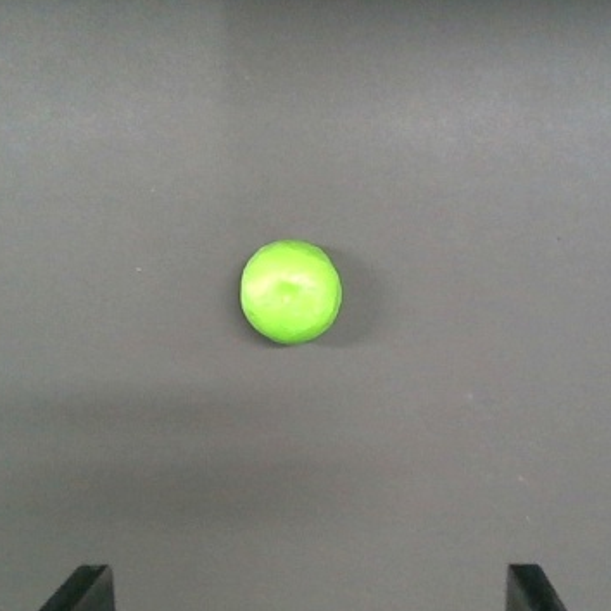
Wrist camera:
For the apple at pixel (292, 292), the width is 0.077 metres.
